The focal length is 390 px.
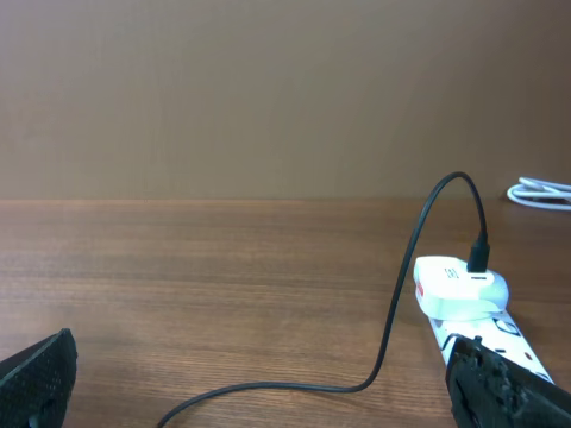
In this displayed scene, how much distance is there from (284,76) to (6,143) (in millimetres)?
480

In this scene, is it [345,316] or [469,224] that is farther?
[469,224]

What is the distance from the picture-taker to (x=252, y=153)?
0.62 meters

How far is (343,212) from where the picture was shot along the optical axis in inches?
23.40

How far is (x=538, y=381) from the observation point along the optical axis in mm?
73

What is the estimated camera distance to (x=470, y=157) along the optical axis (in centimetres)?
61.1

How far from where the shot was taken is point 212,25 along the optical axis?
1.755 ft

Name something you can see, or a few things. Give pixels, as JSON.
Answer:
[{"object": "cable", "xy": [363, 384]}]

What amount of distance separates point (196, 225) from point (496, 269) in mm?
391

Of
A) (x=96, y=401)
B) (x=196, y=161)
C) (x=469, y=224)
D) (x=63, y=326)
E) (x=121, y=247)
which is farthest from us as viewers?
(x=196, y=161)

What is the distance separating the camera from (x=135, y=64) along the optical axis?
0.56m

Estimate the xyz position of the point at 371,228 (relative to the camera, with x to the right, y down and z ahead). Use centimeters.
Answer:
(11.9, 2.1, 54.6)

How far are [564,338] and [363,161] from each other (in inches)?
13.74

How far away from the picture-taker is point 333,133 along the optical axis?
1.966 feet

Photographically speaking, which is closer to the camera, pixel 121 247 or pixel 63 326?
pixel 63 326

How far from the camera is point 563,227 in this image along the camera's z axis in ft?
1.78

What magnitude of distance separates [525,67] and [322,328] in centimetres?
46.8

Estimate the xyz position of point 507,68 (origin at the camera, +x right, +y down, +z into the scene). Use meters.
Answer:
(0.308, -0.203, 0.553)
